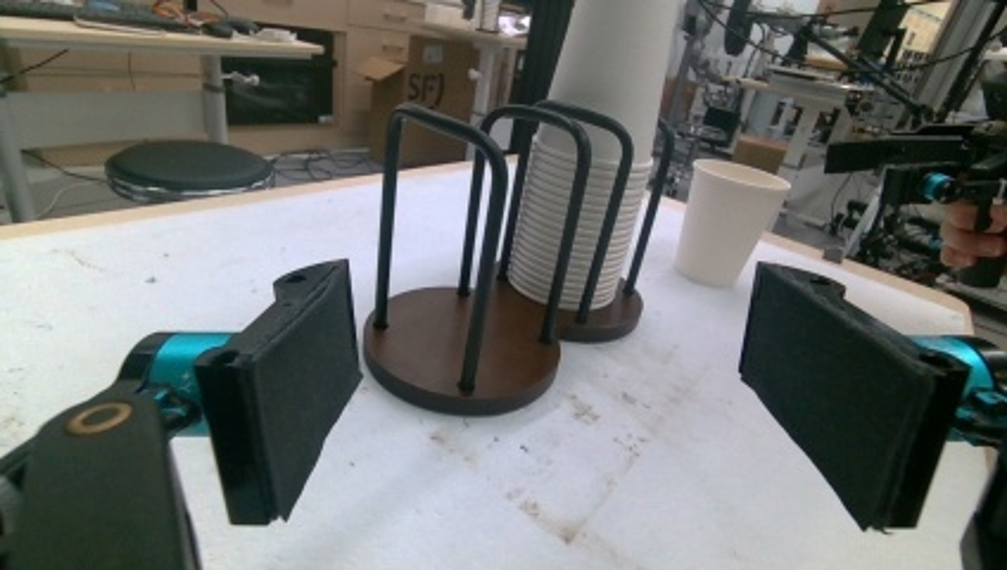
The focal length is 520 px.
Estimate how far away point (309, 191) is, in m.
0.481
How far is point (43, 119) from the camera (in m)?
1.793
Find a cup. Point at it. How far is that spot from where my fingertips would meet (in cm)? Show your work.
Where the fingertips would meet: at (547, 319), depth ~ 11.4 cm
Cup: at (735, 193), depth ~ 39.7 cm
Forward = object depth - fingertip depth = 39.7 - 11.4 = 28.3 cm
Right of the fingertips ~ 16.9 cm
Down from the fingertips ~ -7.8 cm
Straight-line distance = sqrt(forward**2 + right**2 + down**2) = sqrt(28.3**2 + 16.9**2 + (-7.8)**2) = 33.9 cm
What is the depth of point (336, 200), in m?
0.469
